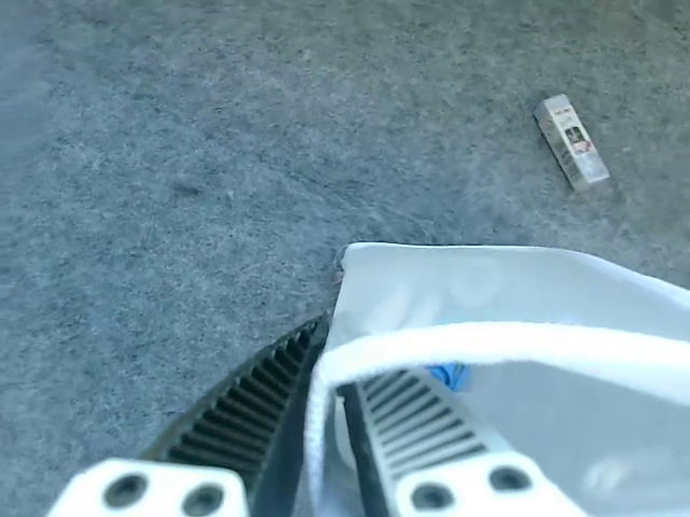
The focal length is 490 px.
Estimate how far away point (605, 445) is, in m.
0.243
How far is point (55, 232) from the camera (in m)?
0.286
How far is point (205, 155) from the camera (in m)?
0.300
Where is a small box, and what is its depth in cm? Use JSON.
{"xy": [576, 153], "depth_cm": 28.9}
